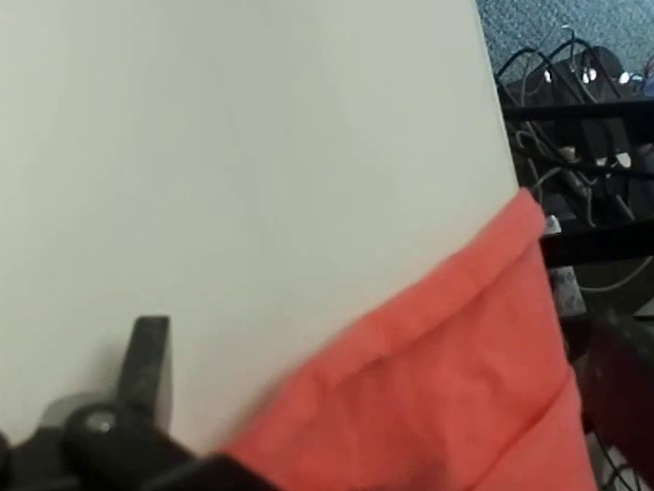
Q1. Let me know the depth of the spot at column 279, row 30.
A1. Close to 19.9 cm.

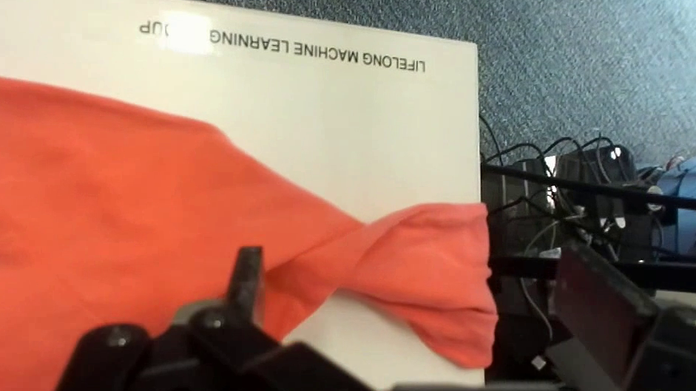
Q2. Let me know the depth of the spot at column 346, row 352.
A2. Close to 28.4 cm.

